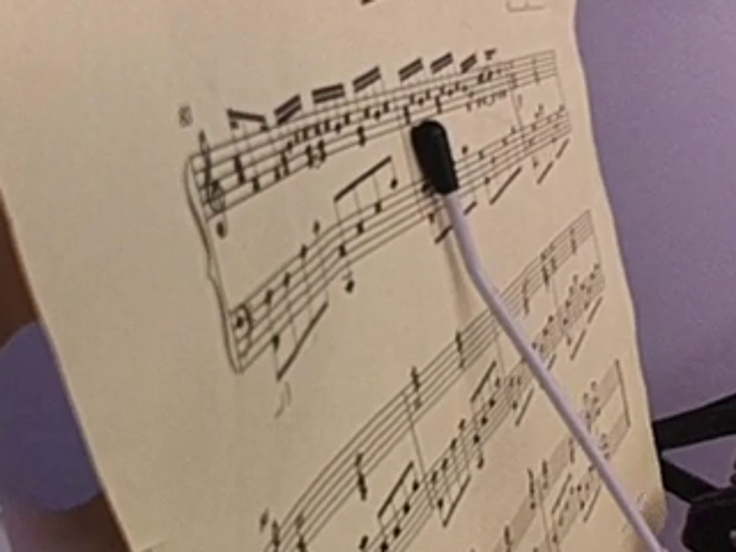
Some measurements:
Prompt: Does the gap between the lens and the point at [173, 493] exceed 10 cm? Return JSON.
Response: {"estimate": false}

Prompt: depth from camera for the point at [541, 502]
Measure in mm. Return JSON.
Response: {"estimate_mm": 166}

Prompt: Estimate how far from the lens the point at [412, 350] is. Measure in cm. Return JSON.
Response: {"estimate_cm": 12.4}

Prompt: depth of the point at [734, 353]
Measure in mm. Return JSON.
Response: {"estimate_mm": 568}

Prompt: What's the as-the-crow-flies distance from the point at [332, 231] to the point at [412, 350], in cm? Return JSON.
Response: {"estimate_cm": 2.8}

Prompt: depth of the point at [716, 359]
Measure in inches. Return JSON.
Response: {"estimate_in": 22.7}

